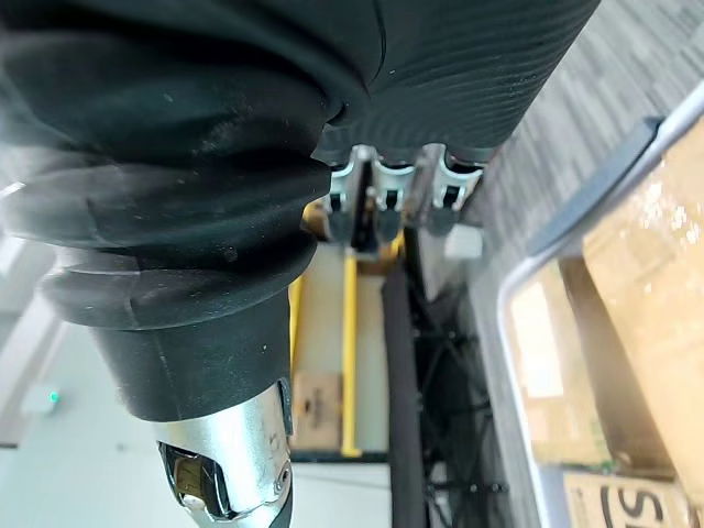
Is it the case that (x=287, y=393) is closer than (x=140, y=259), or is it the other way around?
(x=140, y=259)

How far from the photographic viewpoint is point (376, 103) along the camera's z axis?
2.94 inches

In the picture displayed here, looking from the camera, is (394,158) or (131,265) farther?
(394,158)

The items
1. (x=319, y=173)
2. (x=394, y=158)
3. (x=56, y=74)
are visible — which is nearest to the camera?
(x=56, y=74)

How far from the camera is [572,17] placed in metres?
0.059

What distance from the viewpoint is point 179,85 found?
0.134ft

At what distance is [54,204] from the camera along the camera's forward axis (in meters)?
0.045

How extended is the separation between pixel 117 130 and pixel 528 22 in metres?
0.068

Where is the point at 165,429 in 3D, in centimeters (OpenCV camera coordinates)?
(-3.8, 3.3, 7.1)

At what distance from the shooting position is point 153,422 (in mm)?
71

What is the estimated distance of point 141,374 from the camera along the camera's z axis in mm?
64

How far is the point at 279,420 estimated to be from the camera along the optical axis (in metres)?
0.085

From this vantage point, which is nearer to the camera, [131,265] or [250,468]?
[131,265]

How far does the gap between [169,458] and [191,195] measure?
6.3 cm

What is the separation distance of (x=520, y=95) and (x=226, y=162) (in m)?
0.065

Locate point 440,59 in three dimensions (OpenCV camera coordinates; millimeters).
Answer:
(18, -40, 62)

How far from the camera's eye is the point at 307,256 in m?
0.069

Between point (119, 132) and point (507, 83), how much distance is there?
72mm

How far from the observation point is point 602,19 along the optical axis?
2.671 feet

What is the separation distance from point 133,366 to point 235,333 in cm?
2.0

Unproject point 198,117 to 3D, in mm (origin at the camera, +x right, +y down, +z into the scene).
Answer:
(-19, -21, 44)

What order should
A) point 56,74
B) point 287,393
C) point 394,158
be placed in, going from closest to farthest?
point 56,74 < point 287,393 < point 394,158
